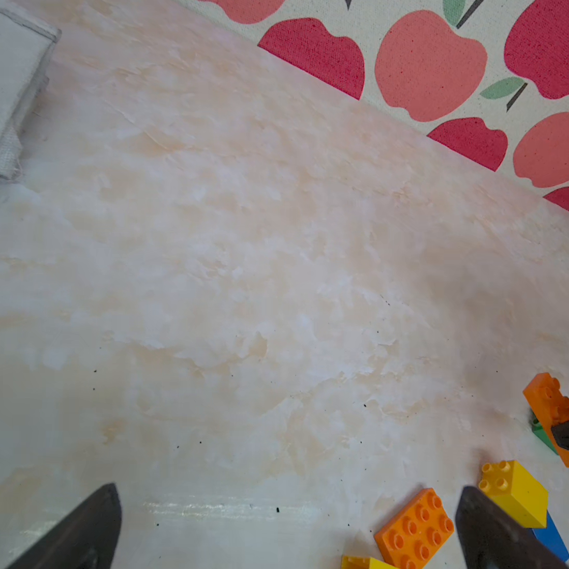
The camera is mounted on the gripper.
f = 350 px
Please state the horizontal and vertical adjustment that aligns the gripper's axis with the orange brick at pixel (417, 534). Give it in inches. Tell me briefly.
Go 3.6 inches right and 6.3 inches down.
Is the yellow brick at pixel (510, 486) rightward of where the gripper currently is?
Yes.
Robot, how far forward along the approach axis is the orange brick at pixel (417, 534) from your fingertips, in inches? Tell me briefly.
Roughly 3.5 inches ahead of the tips.
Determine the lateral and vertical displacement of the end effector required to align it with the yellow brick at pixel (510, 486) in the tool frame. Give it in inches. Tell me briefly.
Go 7.2 inches right and 6.5 inches down.
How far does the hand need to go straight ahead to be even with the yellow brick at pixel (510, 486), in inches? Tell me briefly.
Around 5.0 inches to go.
